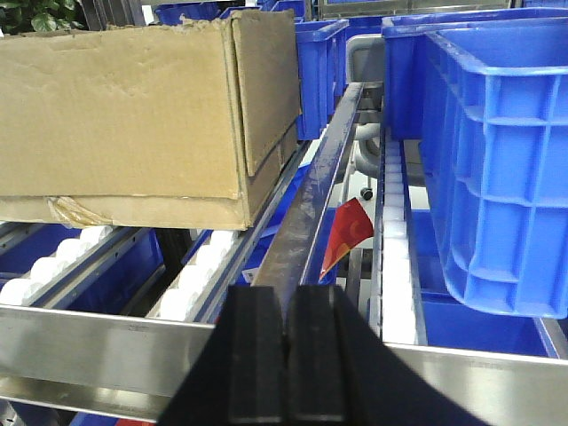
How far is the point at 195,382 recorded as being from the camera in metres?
0.077

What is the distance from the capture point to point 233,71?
1.221 ft

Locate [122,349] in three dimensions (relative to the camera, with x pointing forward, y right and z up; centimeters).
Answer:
(29.6, -10.9, -10.0)

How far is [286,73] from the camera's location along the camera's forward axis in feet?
1.857

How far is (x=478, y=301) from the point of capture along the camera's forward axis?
0.301 m

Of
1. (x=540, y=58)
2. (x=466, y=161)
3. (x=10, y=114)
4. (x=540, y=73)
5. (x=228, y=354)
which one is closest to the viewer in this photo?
(x=228, y=354)

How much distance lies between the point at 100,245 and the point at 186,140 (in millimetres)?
154

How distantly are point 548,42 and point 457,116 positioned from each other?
37.4cm

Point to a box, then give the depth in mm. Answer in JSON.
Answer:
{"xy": [124, 124], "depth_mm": 396}

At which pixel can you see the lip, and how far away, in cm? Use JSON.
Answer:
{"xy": [89, 342], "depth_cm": 30.2}

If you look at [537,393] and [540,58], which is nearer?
[537,393]

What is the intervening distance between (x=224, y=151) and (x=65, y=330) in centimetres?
18.6

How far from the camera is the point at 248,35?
402 mm

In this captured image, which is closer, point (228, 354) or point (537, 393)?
point (228, 354)

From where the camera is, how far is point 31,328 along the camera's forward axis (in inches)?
12.49

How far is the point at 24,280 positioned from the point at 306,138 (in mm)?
450

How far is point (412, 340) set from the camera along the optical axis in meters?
0.274

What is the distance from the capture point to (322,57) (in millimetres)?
670

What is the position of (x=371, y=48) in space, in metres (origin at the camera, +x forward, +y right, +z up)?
(1.150, 0.227, 0.400)
